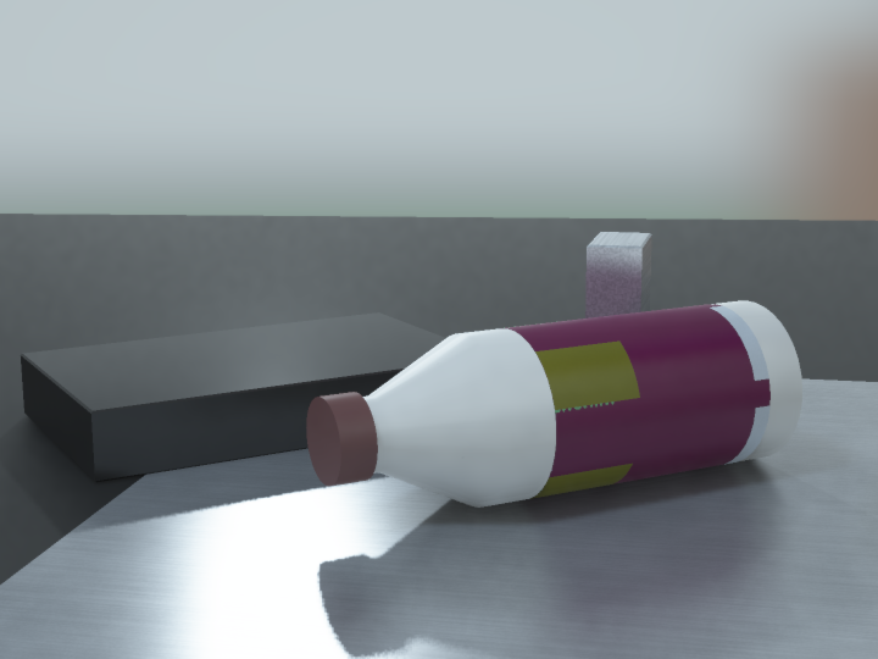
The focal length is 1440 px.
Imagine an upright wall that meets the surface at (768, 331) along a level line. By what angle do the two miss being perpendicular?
Approx. 39°.

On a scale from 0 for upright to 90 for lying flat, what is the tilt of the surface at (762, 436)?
Approx. 27°.

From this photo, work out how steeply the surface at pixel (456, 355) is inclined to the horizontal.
Approx. 30°.

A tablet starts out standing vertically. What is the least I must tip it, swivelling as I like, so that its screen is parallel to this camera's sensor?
Approx. 12°.

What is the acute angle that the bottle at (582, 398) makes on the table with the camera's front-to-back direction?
Approx. 63°.

